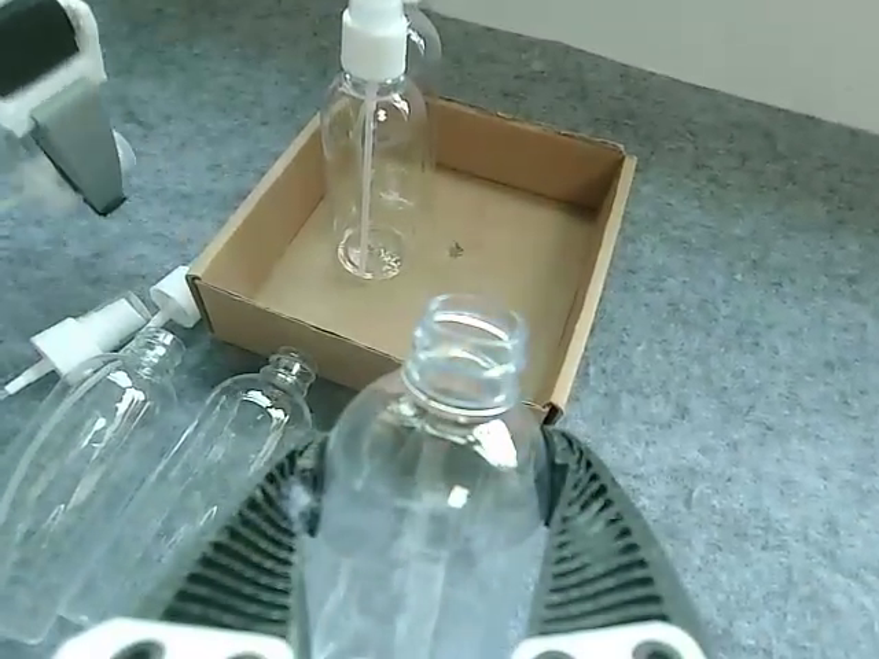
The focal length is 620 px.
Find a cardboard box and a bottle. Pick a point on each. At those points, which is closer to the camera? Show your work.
Cardboard box: pixel (523, 229), depth ≈ 32.4 cm
Bottle: pixel (374, 116), depth ≈ 22.9 cm
Compare the depths: 22.9 < 32.4
Closer to the camera: bottle
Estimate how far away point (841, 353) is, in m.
0.296
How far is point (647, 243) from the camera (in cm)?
32.8
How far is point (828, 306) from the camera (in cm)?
31.3
